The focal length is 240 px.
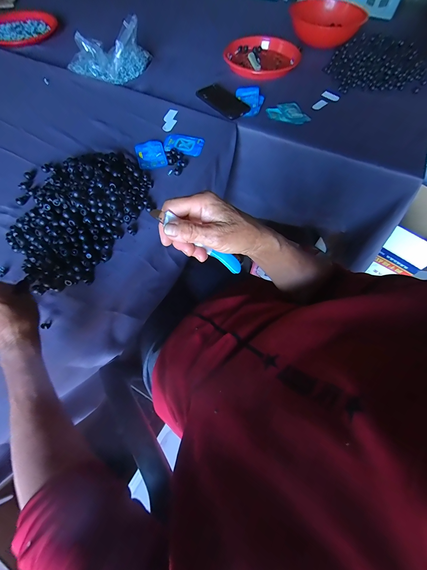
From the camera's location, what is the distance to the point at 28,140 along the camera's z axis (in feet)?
1.92

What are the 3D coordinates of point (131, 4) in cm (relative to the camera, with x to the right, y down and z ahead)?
(-33.8, -115.0, 97.1)

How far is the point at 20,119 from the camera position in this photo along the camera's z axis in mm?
622

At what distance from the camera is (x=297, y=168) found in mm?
654

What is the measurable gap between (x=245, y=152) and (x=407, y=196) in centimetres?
43.6

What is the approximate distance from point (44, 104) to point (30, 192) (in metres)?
0.34

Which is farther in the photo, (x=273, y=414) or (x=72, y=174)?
(x=72, y=174)

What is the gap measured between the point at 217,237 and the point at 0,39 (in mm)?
1261

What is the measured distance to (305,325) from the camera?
252mm

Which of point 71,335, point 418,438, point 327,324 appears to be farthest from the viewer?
point 71,335

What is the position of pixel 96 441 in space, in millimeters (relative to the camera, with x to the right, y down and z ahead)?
(-305, 408, 617)

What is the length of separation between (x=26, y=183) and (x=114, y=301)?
33.9 cm

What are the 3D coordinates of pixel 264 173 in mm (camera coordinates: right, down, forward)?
(153, -334, 707)

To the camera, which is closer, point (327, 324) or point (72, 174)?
point (327, 324)

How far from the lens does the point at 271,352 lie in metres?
0.25

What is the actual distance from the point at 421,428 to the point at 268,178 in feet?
2.34

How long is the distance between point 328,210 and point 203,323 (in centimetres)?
59.0

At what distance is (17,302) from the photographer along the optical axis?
12.69 inches

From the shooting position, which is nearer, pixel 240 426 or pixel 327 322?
pixel 240 426

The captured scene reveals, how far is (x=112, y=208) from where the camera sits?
46.1 cm

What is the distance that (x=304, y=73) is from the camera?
0.71 m

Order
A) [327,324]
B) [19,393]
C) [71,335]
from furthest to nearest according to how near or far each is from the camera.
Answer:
[71,335], [19,393], [327,324]

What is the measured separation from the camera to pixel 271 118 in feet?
2.14
